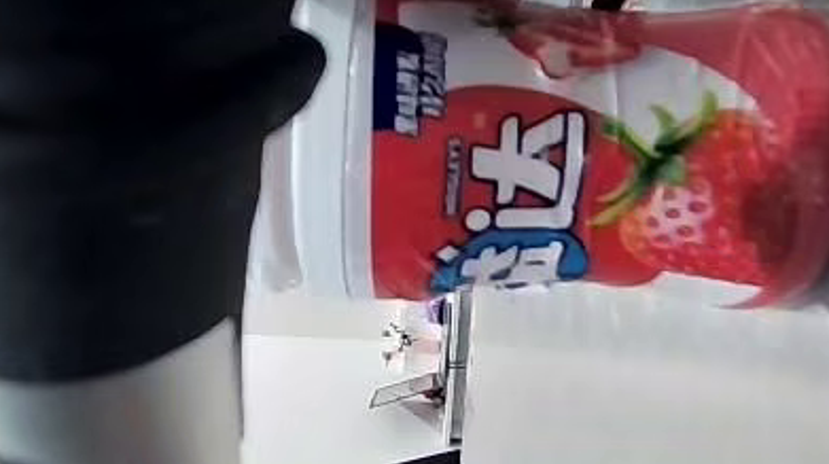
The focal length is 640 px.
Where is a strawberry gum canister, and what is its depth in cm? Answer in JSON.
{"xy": [488, 136], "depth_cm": 9.8}
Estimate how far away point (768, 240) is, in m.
0.102
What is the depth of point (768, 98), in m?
0.099
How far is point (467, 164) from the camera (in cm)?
9.8
